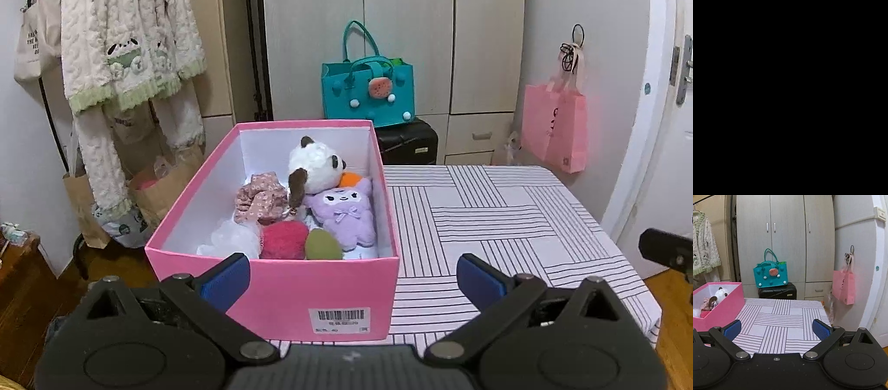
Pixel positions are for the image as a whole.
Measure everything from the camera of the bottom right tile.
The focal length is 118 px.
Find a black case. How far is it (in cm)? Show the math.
Location: (777, 291)
Edge pixels: (758, 289), (796, 291)
Apparent size = sqrt((796 - 758)**2 + (291 - 289)**2) = 38 px
Physical size ~ 34.8 cm
Distance from the camera = focal length * physical size / apparent size = 118 * 34.8 / 38 = 108.1 cm
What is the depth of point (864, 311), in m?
0.677
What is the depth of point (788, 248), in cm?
109.5
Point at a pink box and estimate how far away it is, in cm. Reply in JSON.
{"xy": [726, 309], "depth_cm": 36.4}
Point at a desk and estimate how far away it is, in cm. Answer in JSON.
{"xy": [778, 319], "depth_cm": 42.7}
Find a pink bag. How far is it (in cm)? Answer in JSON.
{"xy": [844, 286], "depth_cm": 87.7}
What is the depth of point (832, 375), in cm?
4.0
